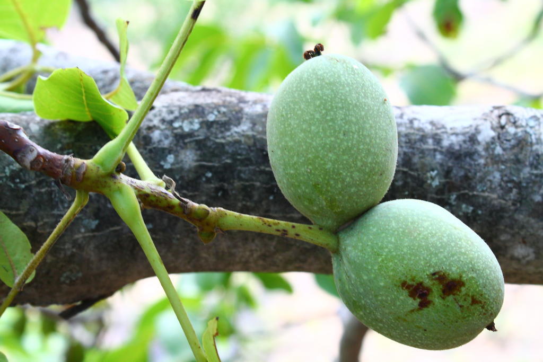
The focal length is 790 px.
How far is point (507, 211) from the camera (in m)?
0.284
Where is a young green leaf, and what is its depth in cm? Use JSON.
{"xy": [76, 100], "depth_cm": 25.9}
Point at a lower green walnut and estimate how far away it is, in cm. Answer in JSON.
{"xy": [419, 275], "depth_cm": 22.0}
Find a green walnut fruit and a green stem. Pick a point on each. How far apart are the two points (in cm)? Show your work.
Green walnut fruit: pixel (332, 139), depth: about 22.7 cm
Green stem: pixel (276, 228), depth: about 23.2 cm
Offset in the image plane: about 3.0 cm
Depth offset = 23.2 - 22.7 = 0.5 cm
Total distance = sqrt(offset in the image plane^2 + depth offset^2) = sqrt(3.0^2 + 0.5^2) = 3.0 cm
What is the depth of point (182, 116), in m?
0.289
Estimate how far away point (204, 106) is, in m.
0.293
